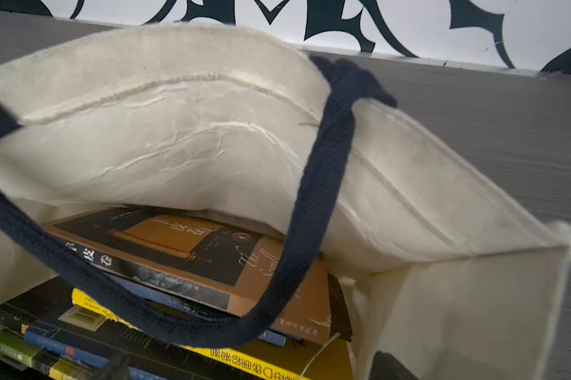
**Question:** Say right or left: where are the gripper jaws relative to the books at (217, 370) in the photo?
**Answer:** Right

**Question:** Does a forward move of 80 mm take the gripper's fingertips past the books at (217, 370)?
**Answer:** Yes

